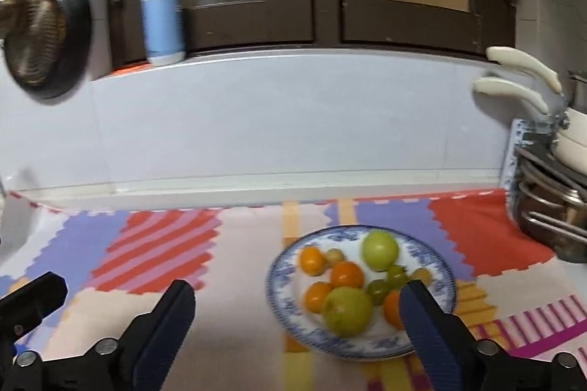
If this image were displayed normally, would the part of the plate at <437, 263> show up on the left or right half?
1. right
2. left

1.

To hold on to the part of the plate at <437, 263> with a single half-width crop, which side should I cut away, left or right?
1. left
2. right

1.

